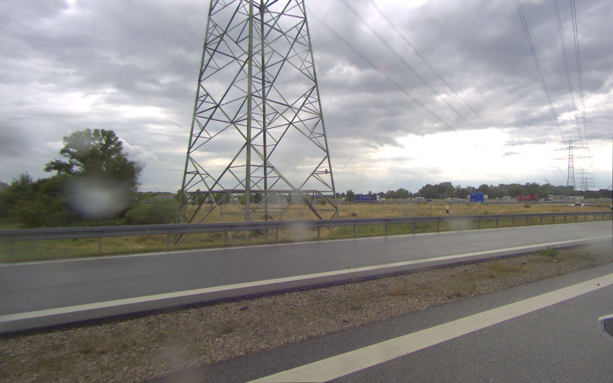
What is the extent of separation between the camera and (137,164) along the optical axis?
152 ft

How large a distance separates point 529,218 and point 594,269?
20.9 metres

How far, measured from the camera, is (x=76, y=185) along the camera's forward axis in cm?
4566

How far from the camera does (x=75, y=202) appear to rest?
40729 millimetres

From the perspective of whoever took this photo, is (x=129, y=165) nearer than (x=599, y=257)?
No

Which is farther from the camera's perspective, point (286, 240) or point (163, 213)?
point (163, 213)

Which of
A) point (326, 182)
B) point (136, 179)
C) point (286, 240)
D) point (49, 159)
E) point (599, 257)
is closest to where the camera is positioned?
point (599, 257)

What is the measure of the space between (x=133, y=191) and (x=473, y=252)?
153 feet

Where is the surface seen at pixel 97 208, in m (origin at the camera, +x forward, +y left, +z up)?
(41.26, 27.71, -1.88)

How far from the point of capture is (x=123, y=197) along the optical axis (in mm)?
45762

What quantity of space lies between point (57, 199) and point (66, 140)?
43518 millimetres

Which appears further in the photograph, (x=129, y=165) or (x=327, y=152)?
(x=129, y=165)

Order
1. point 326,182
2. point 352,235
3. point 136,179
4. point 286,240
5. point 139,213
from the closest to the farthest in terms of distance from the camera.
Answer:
1. point 286,240
2. point 352,235
3. point 326,182
4. point 139,213
5. point 136,179

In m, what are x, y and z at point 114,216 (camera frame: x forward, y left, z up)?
(39.58, 24.53, -2.79)

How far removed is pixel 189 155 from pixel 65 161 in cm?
7329

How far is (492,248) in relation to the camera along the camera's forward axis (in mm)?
9278

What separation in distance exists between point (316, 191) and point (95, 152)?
75.3 m

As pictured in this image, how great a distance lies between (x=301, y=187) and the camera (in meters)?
25.3

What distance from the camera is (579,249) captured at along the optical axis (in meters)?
9.03

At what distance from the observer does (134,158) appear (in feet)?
153

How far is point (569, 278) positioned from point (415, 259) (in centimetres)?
287

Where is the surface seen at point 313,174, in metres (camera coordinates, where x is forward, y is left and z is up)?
(28.89, -0.40, 1.74)

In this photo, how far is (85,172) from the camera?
44037 mm
